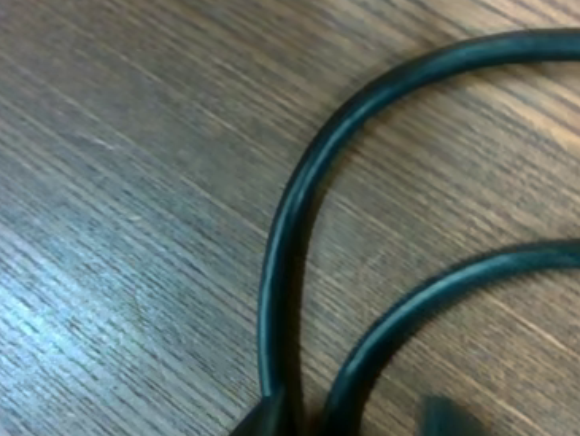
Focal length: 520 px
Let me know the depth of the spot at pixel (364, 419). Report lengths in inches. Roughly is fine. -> About 4 inches.
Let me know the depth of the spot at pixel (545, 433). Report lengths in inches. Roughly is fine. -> About 3 inches.
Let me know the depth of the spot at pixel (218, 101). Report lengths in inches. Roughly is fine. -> About 4 inches.
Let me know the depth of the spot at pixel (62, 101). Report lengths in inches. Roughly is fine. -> About 5 inches.
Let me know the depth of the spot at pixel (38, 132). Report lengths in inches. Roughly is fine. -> About 5 inches.
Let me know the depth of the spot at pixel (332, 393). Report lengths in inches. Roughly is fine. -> About 4 inches.
